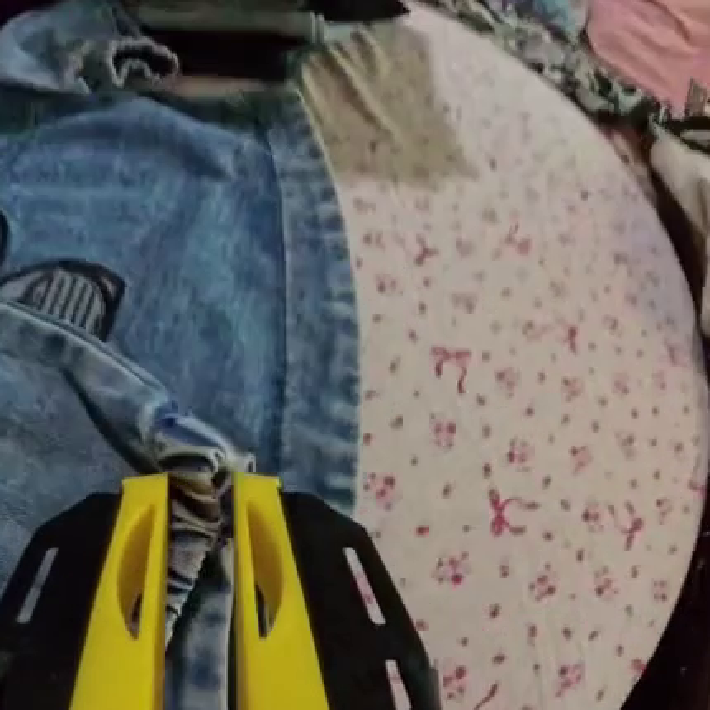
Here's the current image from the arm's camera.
**Question:** please estimate depth for the surface at (378, 302)
Answer in m.
**Answer:** 0.312

**Question:** Distance to the surface at (464, 198) exceeds distance to the surface at (478, 402) by how much? Answer in m.
**Answer:** 0.114

**Question:** how about the surface at (590, 653), is it farther than 0.09 metres from the camera
(yes/no)
**Answer:** yes

**Question:** What is the depth value of the surface at (236, 75)? Answer in m.
**Answer:** 0.451

**Question:** The surface at (349, 288): less than 0.6 metres from camera? (yes/no)
**Answer:** yes

**Question:** Need depth of the surface at (553, 679) from the camera. Answer in m.
**Answer:** 0.212

**Question:** Not the pixel distance, the real one: how far is the surface at (349, 288) from the surface at (464, 198)? Answer in m.
**Answer:** 0.181

